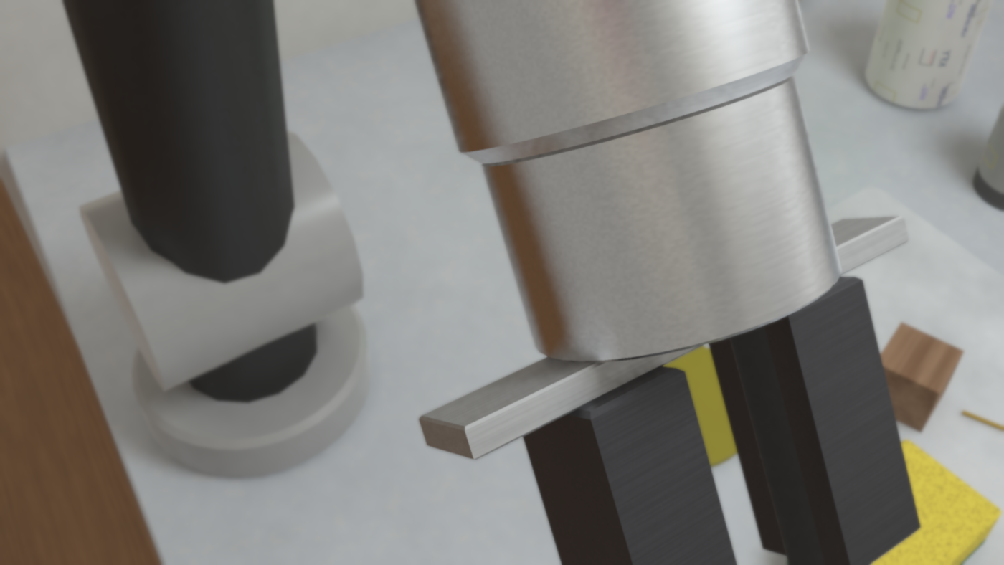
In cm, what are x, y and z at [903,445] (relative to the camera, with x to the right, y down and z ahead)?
(22.3, 9.0, 60.5)

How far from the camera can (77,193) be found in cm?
80.7

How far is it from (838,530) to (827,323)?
4.1 cm

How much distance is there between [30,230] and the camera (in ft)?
2.965

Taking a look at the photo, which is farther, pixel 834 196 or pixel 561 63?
pixel 834 196

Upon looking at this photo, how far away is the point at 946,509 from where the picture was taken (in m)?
0.577

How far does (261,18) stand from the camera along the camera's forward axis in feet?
1.434

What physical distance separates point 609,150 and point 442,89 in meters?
0.036

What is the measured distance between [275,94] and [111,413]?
28.5 centimetres

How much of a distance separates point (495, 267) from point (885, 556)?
1.034 feet

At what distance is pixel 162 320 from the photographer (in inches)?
21.18

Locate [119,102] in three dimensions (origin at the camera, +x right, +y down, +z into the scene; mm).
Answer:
(-156, -73, 446)

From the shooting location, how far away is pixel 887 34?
0.839 meters

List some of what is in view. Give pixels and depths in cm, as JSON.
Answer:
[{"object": "block", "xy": [917, 373], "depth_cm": 63.2}]

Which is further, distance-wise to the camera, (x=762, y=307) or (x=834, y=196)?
(x=834, y=196)

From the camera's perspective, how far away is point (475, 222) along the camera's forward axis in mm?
781

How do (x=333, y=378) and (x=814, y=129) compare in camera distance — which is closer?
(x=333, y=378)

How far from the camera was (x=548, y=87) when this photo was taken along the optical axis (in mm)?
172
